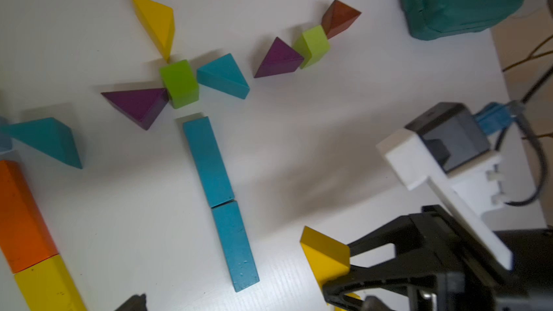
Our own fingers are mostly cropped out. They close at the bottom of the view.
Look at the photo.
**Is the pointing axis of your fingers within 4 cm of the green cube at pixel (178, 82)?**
no

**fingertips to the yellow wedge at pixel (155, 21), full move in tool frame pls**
left by 9.8 cm / up by 12.4 cm / forward by 20.0 cm

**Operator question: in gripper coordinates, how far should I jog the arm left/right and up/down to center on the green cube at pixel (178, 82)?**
left by 7.6 cm / up by 7.3 cm

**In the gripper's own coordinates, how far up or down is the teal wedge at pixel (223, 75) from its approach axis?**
up by 7.8 cm

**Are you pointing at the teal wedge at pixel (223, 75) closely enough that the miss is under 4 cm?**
no

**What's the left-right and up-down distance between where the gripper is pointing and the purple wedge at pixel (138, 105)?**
left by 11.0 cm / up by 5.6 cm

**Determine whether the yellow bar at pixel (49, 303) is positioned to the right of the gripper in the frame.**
no

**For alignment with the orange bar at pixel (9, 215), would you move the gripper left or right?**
left

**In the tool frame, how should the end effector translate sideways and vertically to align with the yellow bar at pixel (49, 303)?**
left by 18.2 cm / down by 8.8 cm

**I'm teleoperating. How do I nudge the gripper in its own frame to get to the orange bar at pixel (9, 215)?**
left by 21.3 cm / down by 2.1 cm / forward by 9.5 cm

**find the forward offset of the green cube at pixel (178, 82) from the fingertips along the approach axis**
17.5 cm

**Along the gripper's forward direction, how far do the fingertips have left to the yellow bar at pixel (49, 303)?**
6.6 cm

